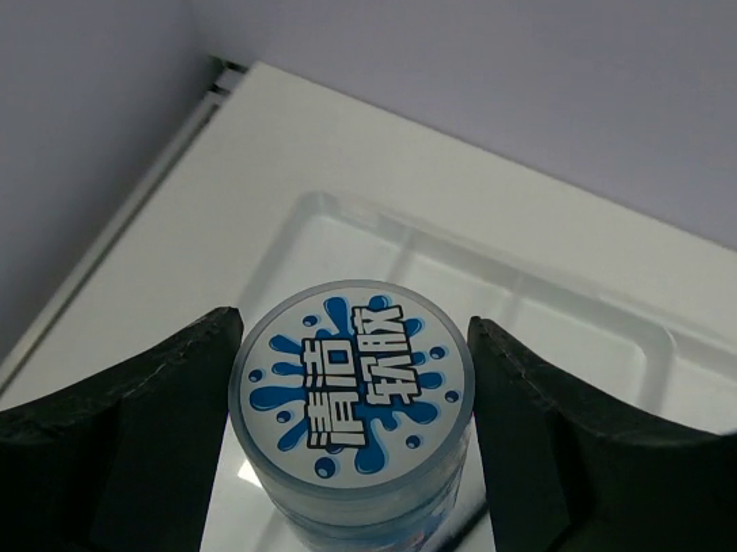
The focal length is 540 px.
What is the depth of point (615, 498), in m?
0.059
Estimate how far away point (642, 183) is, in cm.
37.9
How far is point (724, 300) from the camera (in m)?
0.377
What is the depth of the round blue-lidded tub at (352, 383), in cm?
12.7
